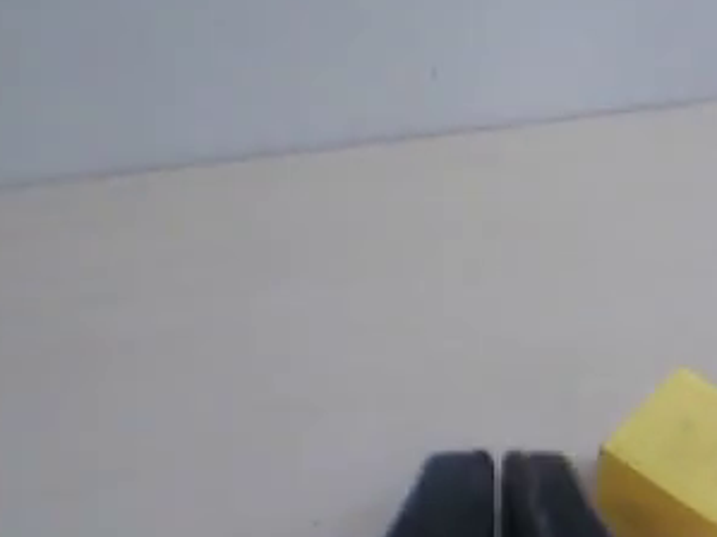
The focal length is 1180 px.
Input: Compute the depth of the spot at pixel (27,439) in camera coordinates. Give it in mm.
Output: about 557 mm
Input: How much distance separates the camera from the spot at pixel (363,384), in mm?
Output: about 577 mm
Input: How far off is the yellow cube at (694,468) from whoever took this picture, in mm?
Output: about 462 mm
Input: How far does the spot at pixel (281,286) lie from the point of view of this shot, in mm?
Output: about 627 mm
Input: What's the camera depth reading for the spot at pixel (284,363), in mm?
Output: about 588 mm
Input: Tell me the distance between the camera and the spot at pixel (339,92). Give it in mm.
Output: about 687 mm
Input: The spot at pixel (473,32) or the spot at pixel (274,413): which one is nearer the camera?
Output: the spot at pixel (274,413)
